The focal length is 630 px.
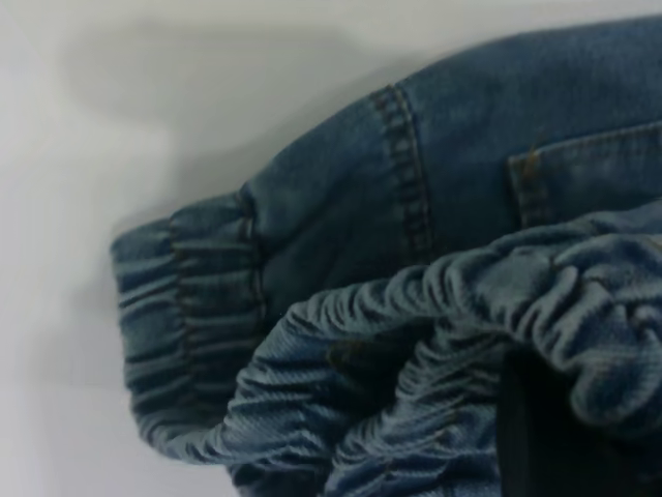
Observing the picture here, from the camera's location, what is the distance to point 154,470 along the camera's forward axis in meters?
0.21

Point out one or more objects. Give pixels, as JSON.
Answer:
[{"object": "waistband", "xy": [434, 343]}]

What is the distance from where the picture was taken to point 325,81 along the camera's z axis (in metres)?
0.20

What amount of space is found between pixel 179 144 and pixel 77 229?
4.0cm

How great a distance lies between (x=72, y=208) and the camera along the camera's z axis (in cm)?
19.3

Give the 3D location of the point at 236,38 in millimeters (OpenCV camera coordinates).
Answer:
(-31, -67, 198)

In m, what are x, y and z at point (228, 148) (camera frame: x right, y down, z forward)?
(-0.035, -0.034, 0.201)

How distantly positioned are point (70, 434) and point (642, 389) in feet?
0.55

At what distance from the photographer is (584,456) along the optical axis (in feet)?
0.30

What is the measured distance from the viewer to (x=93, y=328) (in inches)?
7.82

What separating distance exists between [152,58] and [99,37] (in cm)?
1.6

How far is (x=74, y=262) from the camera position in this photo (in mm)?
195

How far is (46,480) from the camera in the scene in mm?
201

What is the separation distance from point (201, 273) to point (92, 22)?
81 millimetres

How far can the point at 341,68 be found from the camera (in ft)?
0.68
